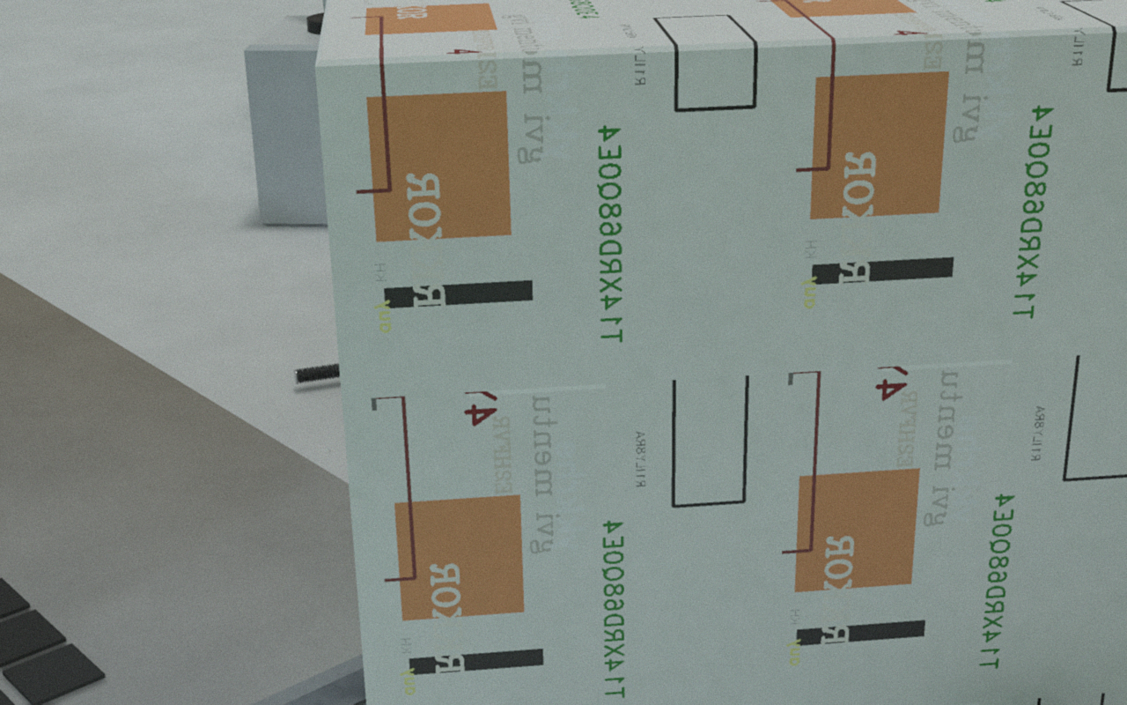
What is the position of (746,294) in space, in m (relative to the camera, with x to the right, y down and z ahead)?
(0.029, -0.009, 0.258)

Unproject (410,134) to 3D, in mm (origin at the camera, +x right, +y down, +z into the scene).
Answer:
(-23, -33, 242)

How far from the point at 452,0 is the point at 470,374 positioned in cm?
6.8

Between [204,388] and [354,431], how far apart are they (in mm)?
266

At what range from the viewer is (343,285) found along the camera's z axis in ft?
0.820

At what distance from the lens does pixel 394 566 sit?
27.0 centimetres

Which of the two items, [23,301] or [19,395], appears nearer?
[19,395]

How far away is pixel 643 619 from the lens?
0.279m

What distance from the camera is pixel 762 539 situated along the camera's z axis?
0.904 ft

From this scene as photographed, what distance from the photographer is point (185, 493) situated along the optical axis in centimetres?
42.1

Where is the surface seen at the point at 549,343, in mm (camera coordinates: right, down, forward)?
(-2, -1, 257)

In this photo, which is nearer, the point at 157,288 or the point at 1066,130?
the point at 1066,130

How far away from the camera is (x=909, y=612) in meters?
0.284

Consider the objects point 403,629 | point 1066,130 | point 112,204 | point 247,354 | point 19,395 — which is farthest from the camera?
point 112,204

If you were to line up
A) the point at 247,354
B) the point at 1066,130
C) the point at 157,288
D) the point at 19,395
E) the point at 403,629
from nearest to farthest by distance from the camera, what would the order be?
the point at 1066,130, the point at 403,629, the point at 19,395, the point at 247,354, the point at 157,288

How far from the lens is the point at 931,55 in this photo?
246mm

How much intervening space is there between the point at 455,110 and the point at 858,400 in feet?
0.271

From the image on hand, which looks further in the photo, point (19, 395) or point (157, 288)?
point (157, 288)

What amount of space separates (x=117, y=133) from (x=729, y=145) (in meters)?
0.615

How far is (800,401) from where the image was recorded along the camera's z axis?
266 mm

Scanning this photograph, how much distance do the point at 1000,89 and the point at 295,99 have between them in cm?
43.2

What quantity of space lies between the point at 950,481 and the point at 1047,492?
1.8 centimetres

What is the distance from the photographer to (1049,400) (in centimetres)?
27.1
